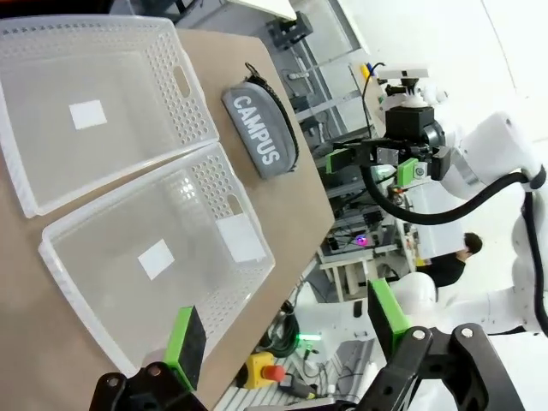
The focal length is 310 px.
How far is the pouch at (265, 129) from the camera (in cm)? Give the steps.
True size ≈ 20.8 cm
Edges: (242, 82), (287, 172)
Apparent size = √((287 − 242)² + (172 − 82)²) = 101 px
Depth = focal length × true size ÷ apparent size = 310 × 20.8 ÷ 101 = 63.8 cm
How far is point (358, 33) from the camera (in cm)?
294.2
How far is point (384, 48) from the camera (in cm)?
308.6
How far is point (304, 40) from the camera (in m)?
3.307
